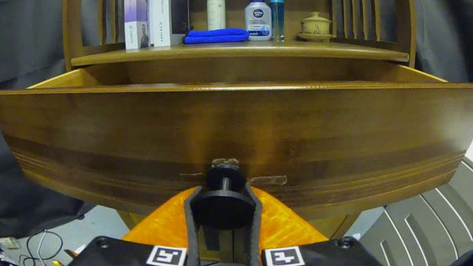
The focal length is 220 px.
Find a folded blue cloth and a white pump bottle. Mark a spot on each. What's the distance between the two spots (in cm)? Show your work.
Folded blue cloth: at (217, 33), depth ≈ 43.1 cm
White pump bottle: at (216, 4), depth ≈ 46.3 cm
Difference across the image ≈ 9.7 cm
Depth difference = 46.3 − 43.1 = 3.2 cm
Distance = √(difference across the image² + depth difference²) = √(9.7² + 3.2²) = 10.2 cm
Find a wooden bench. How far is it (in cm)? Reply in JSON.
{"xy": [237, 51], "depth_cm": 26.6}
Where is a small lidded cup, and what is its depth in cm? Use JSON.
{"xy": [316, 26], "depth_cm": 45.9}
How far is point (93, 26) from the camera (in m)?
0.69
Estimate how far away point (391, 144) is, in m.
0.13
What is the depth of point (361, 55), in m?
0.26
